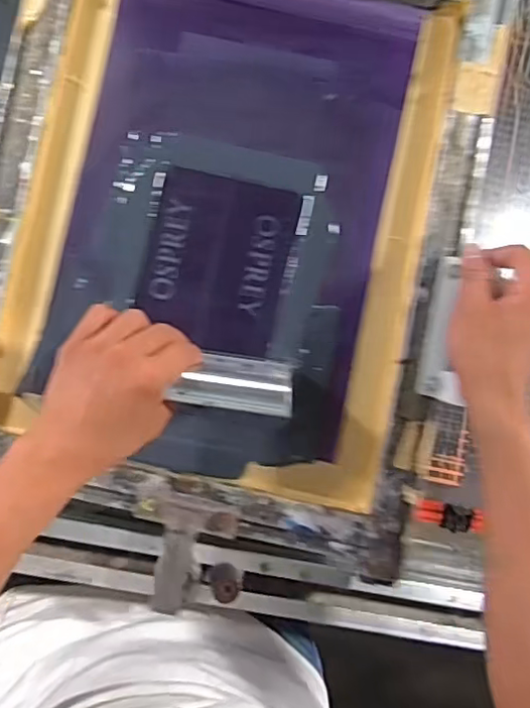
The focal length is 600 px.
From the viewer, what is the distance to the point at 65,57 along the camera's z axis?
1.710 feet

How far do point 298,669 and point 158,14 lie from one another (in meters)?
0.624

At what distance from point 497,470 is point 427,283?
16.3cm

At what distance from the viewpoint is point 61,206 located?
1.768 feet

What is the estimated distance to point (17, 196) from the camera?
51.5cm

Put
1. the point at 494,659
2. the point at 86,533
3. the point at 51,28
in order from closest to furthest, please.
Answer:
the point at 494,659, the point at 51,28, the point at 86,533

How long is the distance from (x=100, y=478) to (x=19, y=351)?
0.136m

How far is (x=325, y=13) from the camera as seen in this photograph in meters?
0.510

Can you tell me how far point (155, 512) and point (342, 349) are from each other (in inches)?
8.36

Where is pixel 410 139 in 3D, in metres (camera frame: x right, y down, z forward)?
(0.133, -0.197, 0.530)

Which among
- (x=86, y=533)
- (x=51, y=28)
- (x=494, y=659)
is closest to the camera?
(x=494, y=659)

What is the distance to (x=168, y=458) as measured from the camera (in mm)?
557

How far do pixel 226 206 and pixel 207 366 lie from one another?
0.159 metres

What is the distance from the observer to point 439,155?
51.2 centimetres

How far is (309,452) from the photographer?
1.832 ft

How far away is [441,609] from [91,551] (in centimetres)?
34.4

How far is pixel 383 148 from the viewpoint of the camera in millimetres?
533

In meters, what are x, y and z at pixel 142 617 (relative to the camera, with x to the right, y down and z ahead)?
(-0.112, 0.234, 0.582)

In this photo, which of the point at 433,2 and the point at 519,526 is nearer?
the point at 519,526

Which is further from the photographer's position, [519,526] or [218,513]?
[218,513]

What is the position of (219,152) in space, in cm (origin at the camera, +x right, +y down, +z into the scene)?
(-4.2, -18.7, 53.5)

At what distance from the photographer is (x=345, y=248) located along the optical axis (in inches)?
21.20

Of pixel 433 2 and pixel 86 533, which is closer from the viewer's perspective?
pixel 433 2
